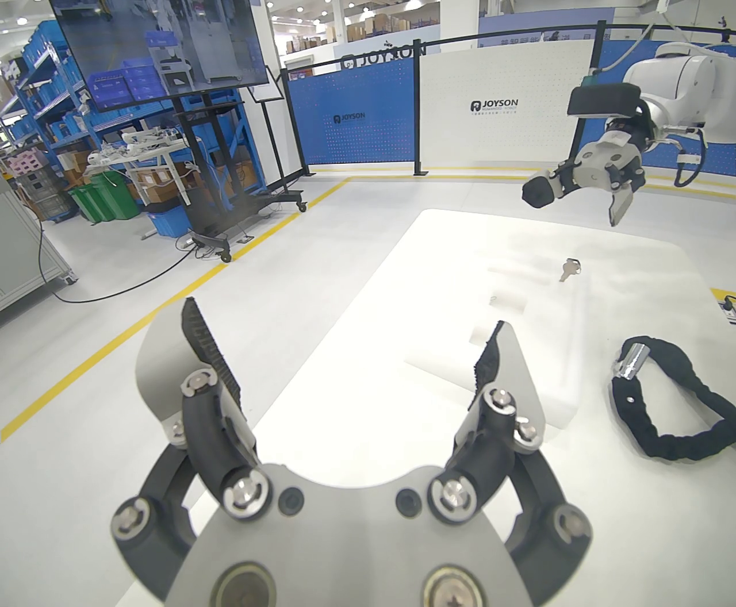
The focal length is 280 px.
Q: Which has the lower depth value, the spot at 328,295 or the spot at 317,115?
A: The spot at 328,295
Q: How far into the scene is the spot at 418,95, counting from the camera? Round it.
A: 2.6 m
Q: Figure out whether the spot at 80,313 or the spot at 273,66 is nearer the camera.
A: The spot at 80,313
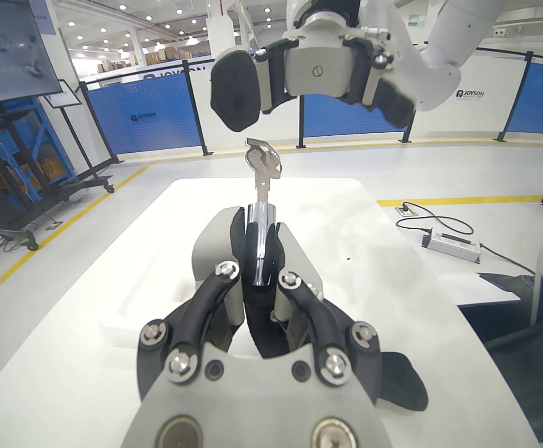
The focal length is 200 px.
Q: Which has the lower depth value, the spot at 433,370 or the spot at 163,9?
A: The spot at 433,370
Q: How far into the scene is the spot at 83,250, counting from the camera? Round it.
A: 1.4 m
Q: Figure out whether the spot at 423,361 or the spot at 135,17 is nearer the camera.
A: The spot at 423,361
